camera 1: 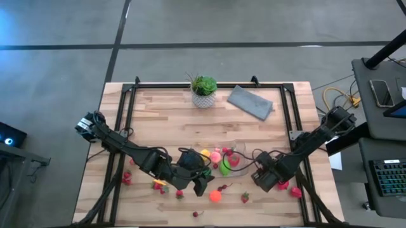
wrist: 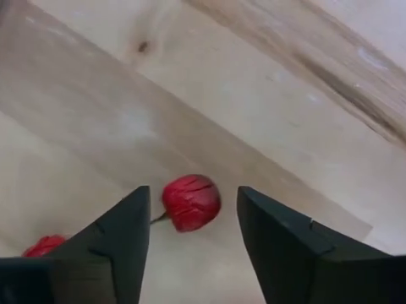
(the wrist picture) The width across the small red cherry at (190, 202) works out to 2.4 cm.
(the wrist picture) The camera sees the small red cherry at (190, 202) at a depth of 11.2 cm.
